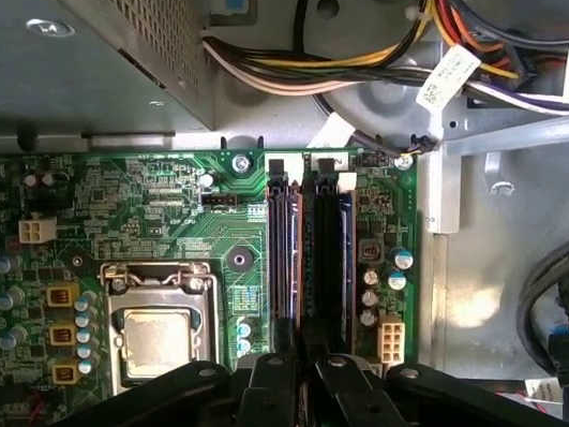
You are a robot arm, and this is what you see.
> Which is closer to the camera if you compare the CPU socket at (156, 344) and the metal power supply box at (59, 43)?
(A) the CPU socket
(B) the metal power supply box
B
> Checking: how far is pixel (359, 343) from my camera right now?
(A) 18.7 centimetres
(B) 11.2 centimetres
A
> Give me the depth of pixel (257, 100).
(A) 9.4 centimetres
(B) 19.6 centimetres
B
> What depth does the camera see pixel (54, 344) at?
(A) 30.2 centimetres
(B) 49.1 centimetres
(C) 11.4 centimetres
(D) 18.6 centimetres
D
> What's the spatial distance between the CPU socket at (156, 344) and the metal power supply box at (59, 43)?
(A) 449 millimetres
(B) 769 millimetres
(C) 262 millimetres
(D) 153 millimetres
D
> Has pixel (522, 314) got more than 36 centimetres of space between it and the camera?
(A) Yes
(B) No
B
